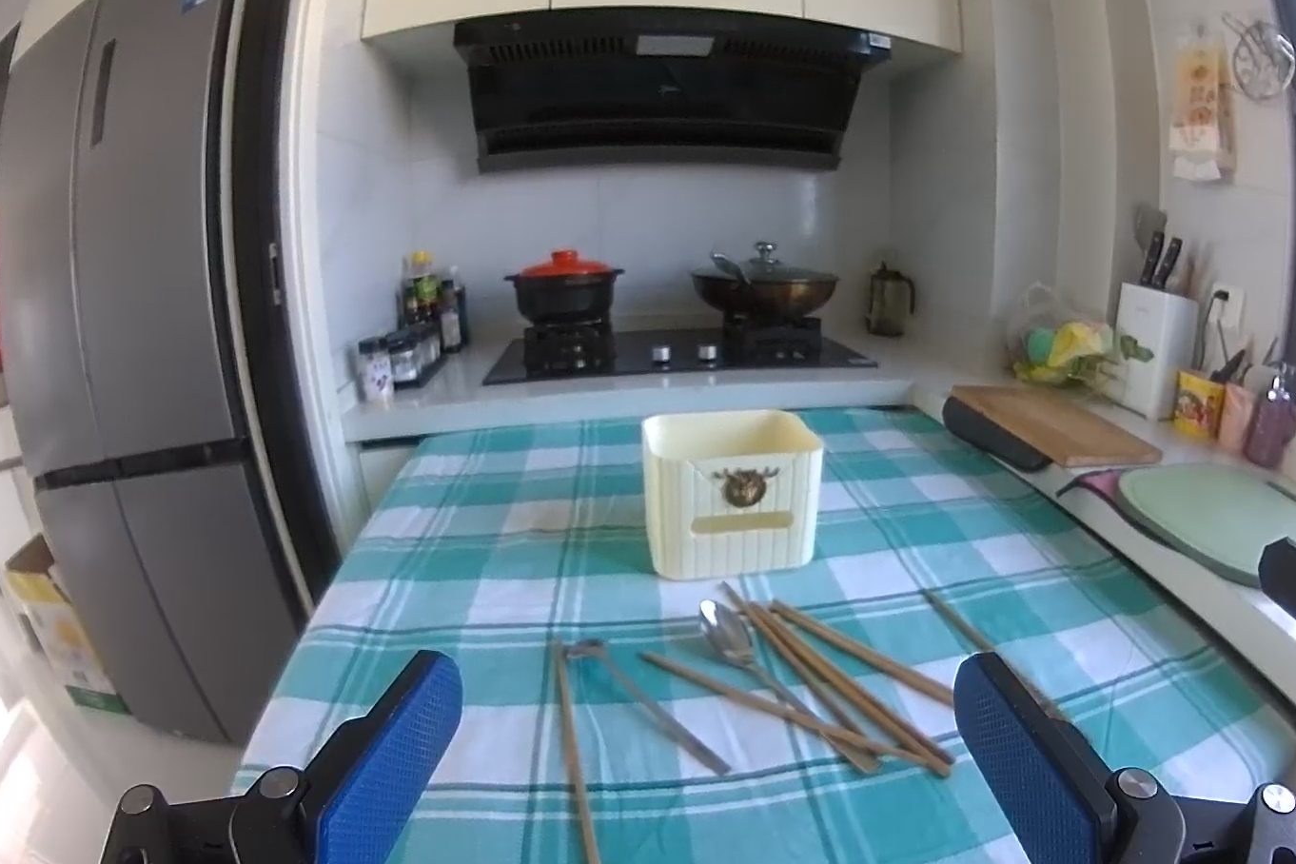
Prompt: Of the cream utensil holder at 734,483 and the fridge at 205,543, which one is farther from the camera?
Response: The fridge.

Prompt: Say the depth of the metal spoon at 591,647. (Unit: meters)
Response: 0.457 m.

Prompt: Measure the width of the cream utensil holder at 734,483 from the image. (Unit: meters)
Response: 0.159 m.

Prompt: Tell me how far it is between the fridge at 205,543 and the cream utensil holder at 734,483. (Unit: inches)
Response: 41.4 in.

